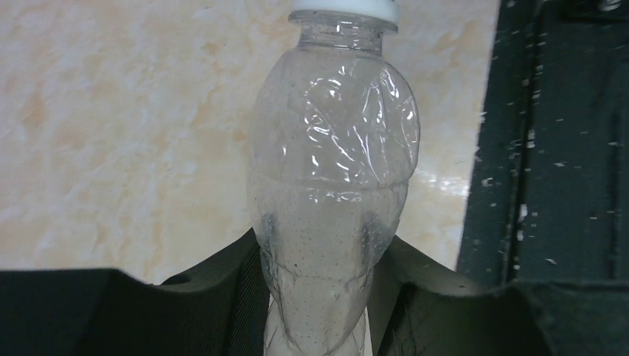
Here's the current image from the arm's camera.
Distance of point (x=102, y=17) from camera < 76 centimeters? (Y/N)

Y

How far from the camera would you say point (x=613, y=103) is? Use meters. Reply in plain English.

The distance between the lens and point (x=613, y=103) is 0.259 meters.

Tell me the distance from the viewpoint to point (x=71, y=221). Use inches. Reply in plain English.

In this image, the depth of point (x=71, y=221) is roughly 11.8 inches.

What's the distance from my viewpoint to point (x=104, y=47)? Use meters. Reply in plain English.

The camera is separated from point (x=104, y=47) by 0.363 meters.

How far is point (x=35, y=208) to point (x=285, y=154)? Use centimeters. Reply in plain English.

The segment joining point (x=35, y=208) and point (x=285, y=154) has a length of 35.1 centimeters.

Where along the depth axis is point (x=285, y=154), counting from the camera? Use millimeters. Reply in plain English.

Point (x=285, y=154) appears at a camera distance of 87 millimeters.

